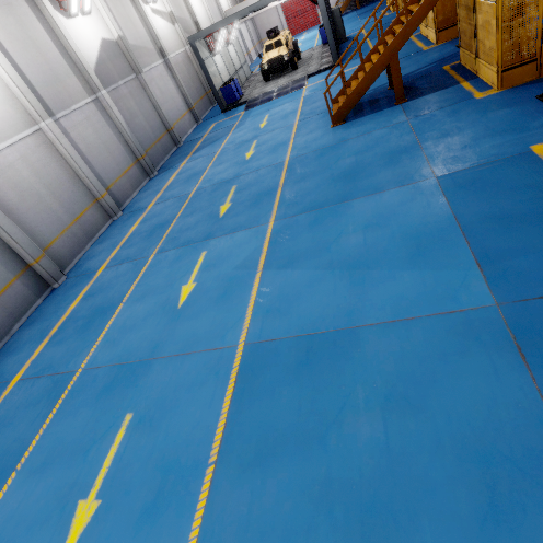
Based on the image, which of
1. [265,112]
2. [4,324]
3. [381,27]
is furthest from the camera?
[265,112]

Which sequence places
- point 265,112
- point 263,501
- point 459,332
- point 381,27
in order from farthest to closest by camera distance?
1. point 265,112
2. point 381,27
3. point 459,332
4. point 263,501

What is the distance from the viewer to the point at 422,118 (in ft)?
34.4

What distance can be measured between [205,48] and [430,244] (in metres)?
22.1

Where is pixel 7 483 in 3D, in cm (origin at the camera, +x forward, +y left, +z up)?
(600, 442, -355)

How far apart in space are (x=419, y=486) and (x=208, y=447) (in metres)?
2.80

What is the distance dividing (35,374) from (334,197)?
27.1 ft

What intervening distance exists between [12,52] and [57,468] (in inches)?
530

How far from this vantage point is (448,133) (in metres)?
9.16

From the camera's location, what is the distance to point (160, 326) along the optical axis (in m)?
7.67

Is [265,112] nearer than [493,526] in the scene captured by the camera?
No

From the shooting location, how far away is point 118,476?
522 cm

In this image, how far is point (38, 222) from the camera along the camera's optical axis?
1167 centimetres

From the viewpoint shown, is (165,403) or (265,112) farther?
(265,112)

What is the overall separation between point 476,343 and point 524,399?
2.82 ft

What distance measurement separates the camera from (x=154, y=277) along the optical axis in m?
9.48

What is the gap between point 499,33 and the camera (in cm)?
903

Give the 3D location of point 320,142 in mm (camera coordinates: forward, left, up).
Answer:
(12256, -1725, 4523)

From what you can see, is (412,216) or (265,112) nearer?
(412,216)

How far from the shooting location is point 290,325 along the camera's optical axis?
6140mm

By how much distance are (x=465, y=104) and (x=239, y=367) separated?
32.4 feet

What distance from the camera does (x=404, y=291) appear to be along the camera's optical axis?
224 inches

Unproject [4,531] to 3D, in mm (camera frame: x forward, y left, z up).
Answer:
(5291, 3932, -3841)
